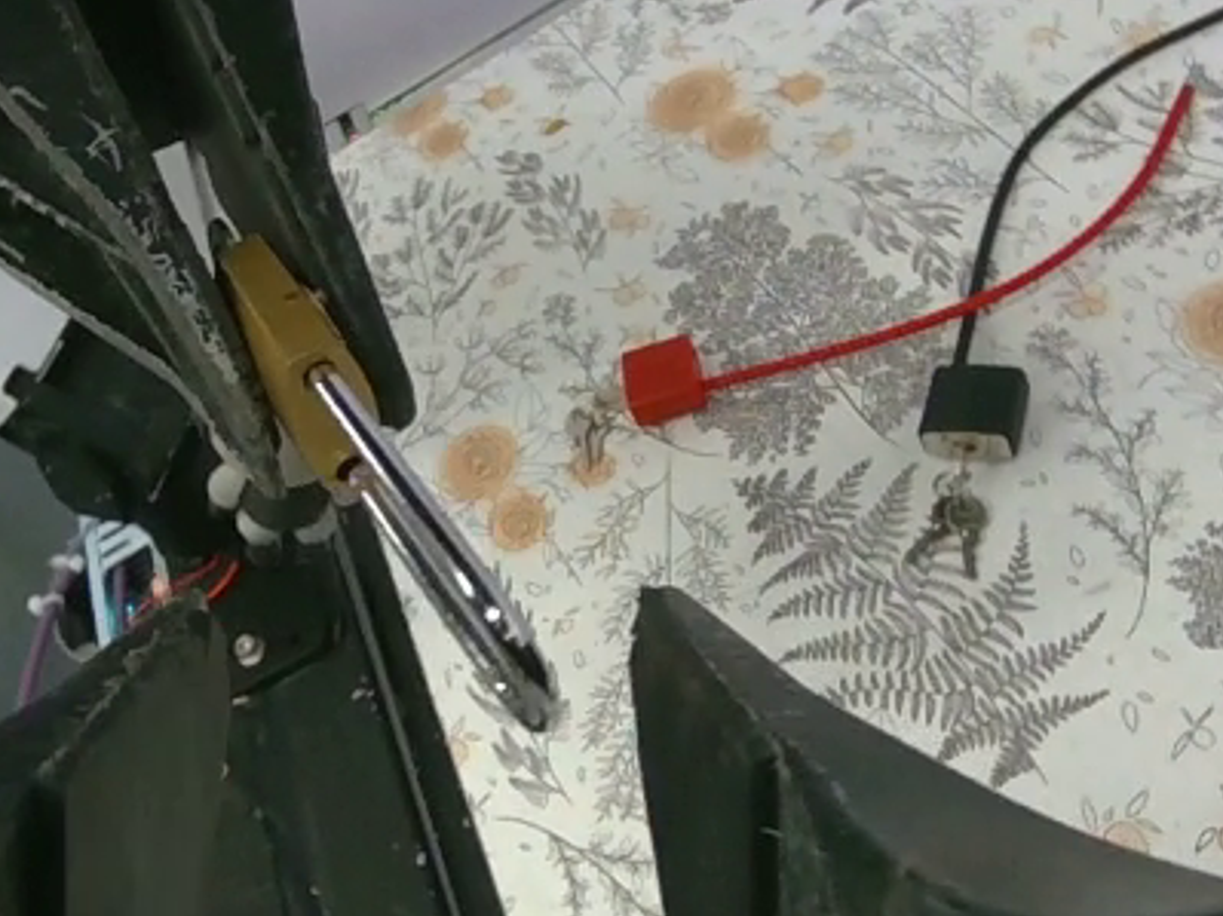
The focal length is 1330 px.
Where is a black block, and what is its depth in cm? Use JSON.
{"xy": [973, 408], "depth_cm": 48.5}
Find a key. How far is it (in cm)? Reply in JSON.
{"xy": [954, 525], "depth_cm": 48.5}
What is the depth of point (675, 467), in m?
0.55
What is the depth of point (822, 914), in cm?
7.0
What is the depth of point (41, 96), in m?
0.17
